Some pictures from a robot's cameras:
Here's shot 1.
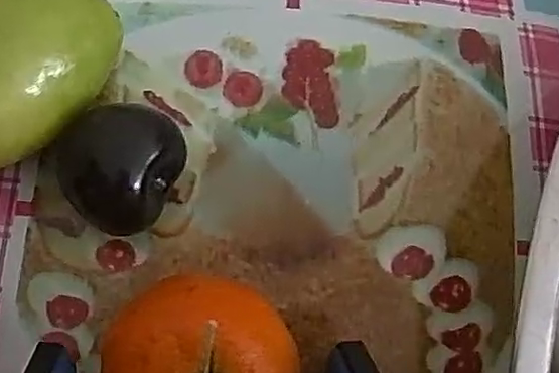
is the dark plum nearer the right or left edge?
Left.
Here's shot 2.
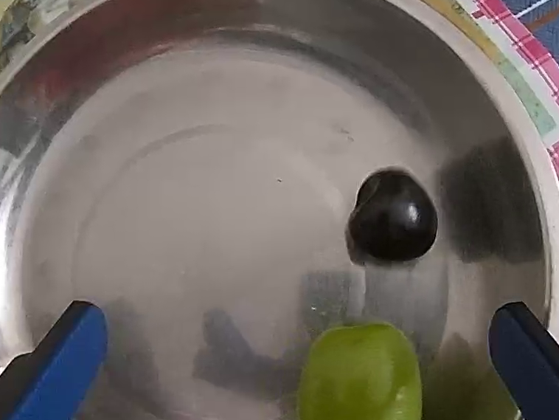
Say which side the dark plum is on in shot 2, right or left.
Right.
